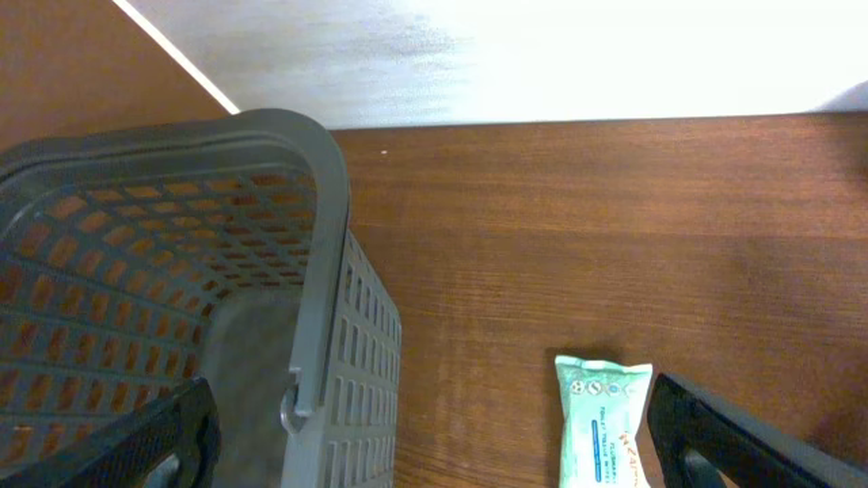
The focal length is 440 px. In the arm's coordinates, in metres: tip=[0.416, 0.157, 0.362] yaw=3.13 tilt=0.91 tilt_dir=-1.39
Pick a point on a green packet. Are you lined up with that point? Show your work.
Green packet: pixel (604, 387)
Where the gripper would land if lowered vertically: (523, 437)
Error right in the image ≈ 0.077 m
Error up in the image ≈ 0.041 m
Image right, in the arm's axes = (cos(yaw), sin(yaw)) = (cos(3.13), sin(3.13)) = (-1.000, 0.012)
Image up, in the arm's axes = (-sin(yaw), cos(yaw)) = (-0.012, -1.000)
Move = error right × image right + error up × image up = 0.077 × (-1.000, 0.012) + 0.041 × (-0.012, -1.000) = (-0.077, -0.040) m
Goal = tip + move = (0.416, 0.157) + (-0.077, -0.040) = (0.339, 0.117) m
Length of the move = √((-0.077)² + (-0.040)²) = 0.087 m
Lined up (within 0.02 m)? 0.087 ≥ 0.02, so no
